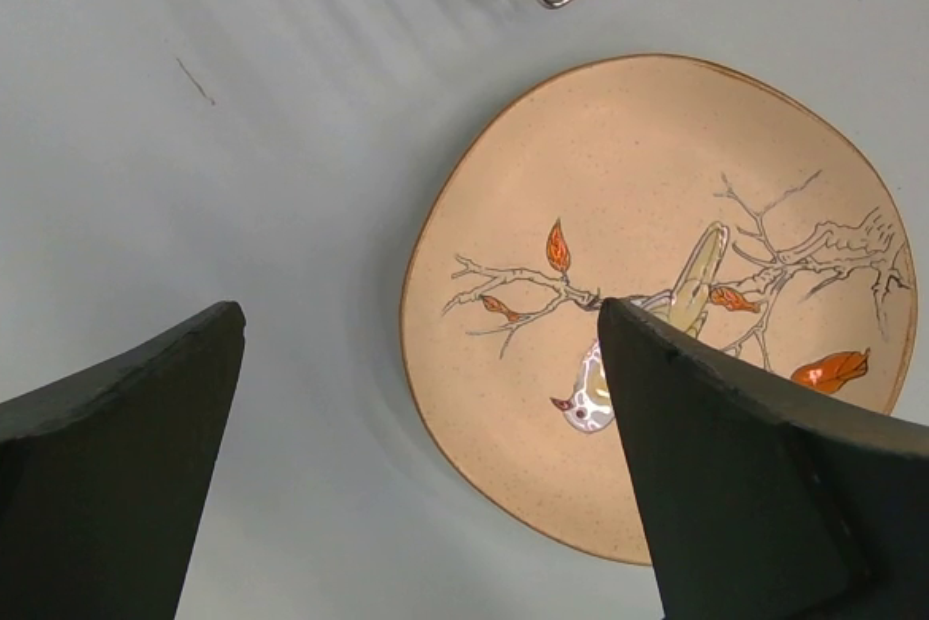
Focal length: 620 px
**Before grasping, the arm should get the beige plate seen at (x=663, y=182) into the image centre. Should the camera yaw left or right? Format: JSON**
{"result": "right"}

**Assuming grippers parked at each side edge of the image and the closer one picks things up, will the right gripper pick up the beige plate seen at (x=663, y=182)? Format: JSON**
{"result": "yes"}

